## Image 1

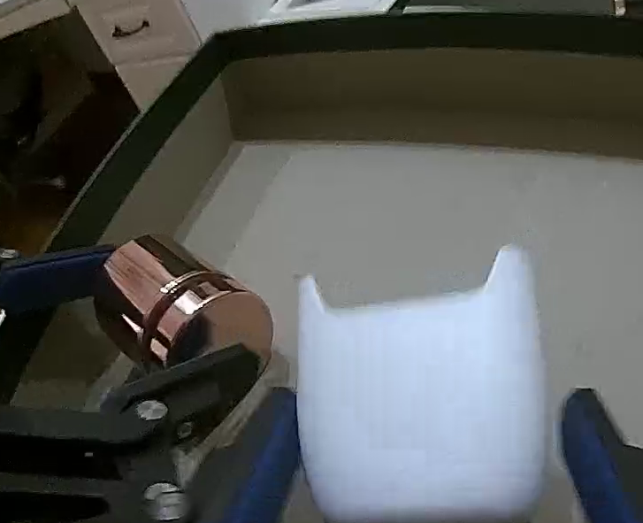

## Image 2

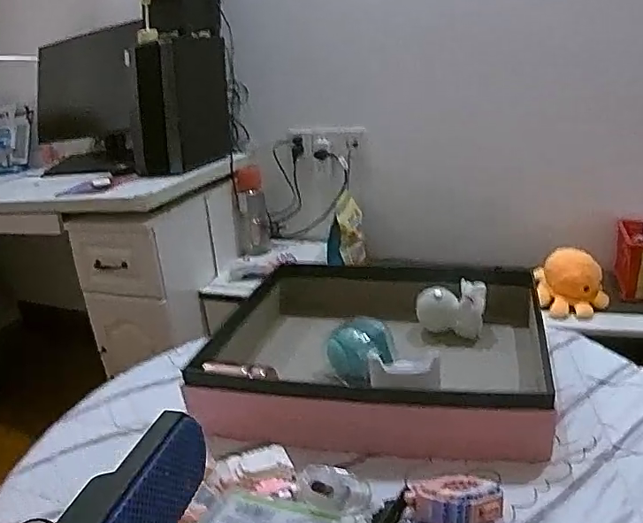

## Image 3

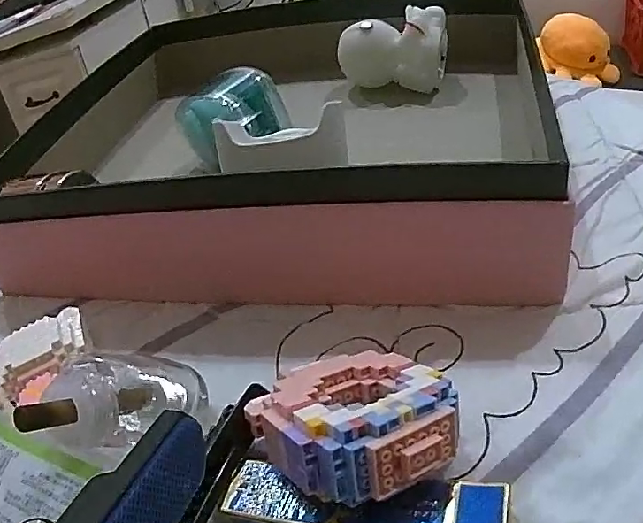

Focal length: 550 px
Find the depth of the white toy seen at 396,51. Somewhere near 0.307 m.
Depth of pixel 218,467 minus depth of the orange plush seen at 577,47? Roughly -0.756 m.
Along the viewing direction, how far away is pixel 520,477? About 0.137 m from the camera.
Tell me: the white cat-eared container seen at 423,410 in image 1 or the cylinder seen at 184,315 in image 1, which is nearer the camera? Looks like the white cat-eared container.
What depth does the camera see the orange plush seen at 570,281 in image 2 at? Looks like 1.166 m.
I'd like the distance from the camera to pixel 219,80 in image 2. Around 1.514 m.
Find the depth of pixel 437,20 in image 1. The camera is 0.205 m from pixel 437,20 in image 1.
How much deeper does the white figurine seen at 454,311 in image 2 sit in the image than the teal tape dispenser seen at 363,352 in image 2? Depth difference is 0.068 m.
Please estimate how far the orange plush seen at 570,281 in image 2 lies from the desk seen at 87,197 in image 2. My estimate is 1.200 m.
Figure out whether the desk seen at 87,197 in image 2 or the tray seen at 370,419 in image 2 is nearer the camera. Closer: the tray
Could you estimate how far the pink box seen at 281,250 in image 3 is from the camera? 0.195 m.
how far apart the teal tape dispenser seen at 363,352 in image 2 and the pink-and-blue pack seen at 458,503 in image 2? Somewhere around 0.179 m.
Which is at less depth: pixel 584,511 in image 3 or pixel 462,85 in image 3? Pretty sure it's pixel 584,511 in image 3.
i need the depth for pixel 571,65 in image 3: Depth: 0.930 m.
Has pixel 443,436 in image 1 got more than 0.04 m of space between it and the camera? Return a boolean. True
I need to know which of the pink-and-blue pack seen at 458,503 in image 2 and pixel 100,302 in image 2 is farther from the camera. Pixel 100,302 in image 2 is more distant.
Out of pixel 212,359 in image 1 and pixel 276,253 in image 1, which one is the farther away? Pixel 276,253 in image 1 is further.
